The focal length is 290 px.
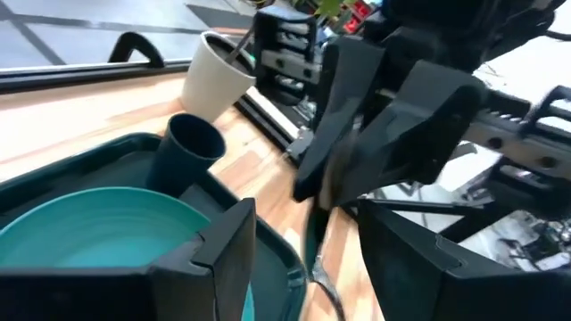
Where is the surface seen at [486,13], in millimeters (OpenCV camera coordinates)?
(97, -73, 139)

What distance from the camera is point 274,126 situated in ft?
2.486

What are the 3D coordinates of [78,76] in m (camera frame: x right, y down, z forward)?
(-0.319, -0.133, 0.437)

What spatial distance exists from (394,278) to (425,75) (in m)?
0.112

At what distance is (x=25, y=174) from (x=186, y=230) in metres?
0.176

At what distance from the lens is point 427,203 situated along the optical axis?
0.670 m

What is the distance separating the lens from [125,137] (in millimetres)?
410

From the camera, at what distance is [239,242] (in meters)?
0.077

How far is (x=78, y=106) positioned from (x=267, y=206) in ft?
1.112

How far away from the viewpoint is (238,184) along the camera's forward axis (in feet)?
1.755

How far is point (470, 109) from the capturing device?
14.1 cm

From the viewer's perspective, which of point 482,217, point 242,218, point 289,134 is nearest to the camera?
point 242,218

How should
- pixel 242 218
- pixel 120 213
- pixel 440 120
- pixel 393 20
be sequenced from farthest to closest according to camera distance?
pixel 120 213 → pixel 393 20 → pixel 440 120 → pixel 242 218

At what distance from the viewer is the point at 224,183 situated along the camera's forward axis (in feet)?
1.684

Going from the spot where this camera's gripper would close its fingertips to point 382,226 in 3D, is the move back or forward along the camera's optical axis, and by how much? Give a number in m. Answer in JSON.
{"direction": "back", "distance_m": 0.025}

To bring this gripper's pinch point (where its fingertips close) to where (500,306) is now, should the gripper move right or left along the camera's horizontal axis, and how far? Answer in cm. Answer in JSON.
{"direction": "right", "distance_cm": 2.4}

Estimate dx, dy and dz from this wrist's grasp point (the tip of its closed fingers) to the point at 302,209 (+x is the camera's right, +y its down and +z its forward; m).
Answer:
(0.022, 0.080, 0.502)

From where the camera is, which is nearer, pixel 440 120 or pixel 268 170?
pixel 440 120

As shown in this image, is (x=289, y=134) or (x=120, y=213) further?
(x=289, y=134)

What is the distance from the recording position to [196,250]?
66 mm

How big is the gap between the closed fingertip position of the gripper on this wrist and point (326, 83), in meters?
0.097

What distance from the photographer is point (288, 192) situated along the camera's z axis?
62.3 centimetres

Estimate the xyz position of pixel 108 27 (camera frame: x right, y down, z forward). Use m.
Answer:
(-1.299, -0.986, 2.072)

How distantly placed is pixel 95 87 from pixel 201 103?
17.4cm

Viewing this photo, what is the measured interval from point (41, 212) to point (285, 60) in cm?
26.1

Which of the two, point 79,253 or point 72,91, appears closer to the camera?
point 79,253

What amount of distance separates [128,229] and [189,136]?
14.5 cm
